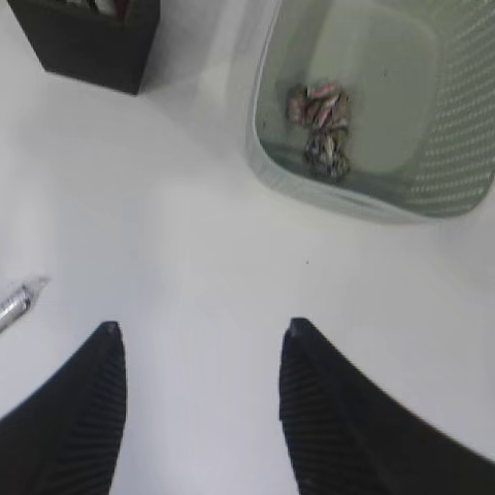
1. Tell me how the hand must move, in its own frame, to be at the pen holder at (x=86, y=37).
left 6.7 cm, then up 5.0 cm, then forward 23.9 cm
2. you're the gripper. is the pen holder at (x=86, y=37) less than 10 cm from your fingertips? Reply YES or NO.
NO
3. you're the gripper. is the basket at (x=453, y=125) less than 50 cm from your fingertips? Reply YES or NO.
YES
